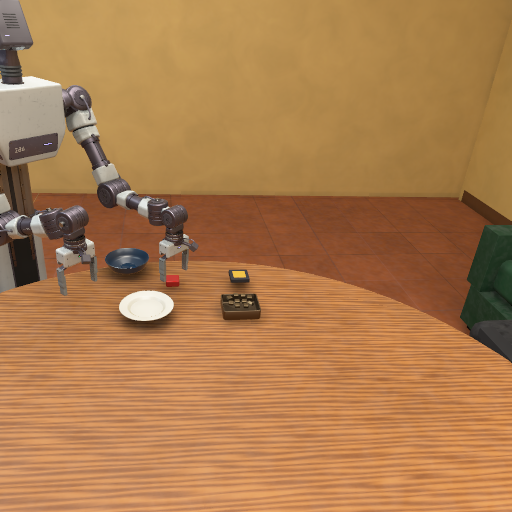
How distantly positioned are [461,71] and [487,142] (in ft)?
2.387

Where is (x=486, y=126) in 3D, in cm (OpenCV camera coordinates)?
(226.1, -127.0, 476.6)

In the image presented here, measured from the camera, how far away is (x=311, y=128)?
4.634m

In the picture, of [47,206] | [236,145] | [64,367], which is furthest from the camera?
[236,145]

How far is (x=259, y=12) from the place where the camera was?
4075 millimetres

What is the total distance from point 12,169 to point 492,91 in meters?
4.459

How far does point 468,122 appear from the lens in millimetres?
4885

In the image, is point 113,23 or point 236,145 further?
point 236,145

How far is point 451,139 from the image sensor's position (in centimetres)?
494.2

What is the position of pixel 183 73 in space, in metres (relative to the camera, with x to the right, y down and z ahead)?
(-0.627, -1.578, 4.202)

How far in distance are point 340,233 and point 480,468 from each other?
3.112m

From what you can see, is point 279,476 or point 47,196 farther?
point 47,196

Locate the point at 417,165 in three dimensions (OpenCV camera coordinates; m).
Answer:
(1.668, -0.935, 5.018)

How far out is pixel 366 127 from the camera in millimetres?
4724

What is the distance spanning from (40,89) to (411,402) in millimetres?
1516

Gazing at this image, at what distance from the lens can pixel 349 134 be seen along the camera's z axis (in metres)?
4.729

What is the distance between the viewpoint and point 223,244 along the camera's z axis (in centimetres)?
386.3

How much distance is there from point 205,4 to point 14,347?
135.85 inches

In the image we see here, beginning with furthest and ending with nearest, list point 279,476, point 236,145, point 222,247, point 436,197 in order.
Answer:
point 436,197, point 236,145, point 222,247, point 279,476

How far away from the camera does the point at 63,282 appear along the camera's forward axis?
149.1cm

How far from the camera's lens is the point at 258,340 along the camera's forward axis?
5.170ft

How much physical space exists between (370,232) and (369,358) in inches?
113.26
